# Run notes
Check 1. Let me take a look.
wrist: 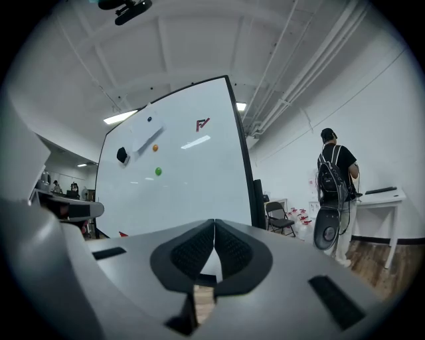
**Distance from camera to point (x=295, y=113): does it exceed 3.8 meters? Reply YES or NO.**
NO

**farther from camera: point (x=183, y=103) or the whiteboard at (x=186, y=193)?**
Point (x=183, y=103) is further away.

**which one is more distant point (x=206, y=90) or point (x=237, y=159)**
Point (x=206, y=90) is the more distant one.

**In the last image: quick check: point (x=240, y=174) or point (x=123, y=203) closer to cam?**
Point (x=240, y=174) is closest.

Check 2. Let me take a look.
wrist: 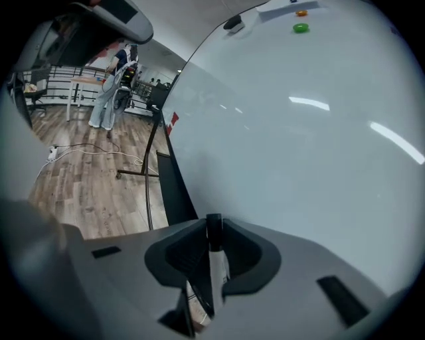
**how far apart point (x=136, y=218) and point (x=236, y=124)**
Roughly 1.268 meters.

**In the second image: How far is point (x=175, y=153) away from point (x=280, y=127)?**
Close to 0.268 meters.

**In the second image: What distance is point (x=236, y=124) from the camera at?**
Roughly 0.133 meters.

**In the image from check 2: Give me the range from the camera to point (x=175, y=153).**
Roughly 0.285 meters from the viewpoint.

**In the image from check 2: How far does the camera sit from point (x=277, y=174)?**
The camera is 0.091 meters from point (x=277, y=174).

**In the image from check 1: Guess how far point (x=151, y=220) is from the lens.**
Point (x=151, y=220) sits about 0.353 meters away.

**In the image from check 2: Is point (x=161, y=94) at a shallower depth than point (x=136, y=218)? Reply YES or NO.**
NO

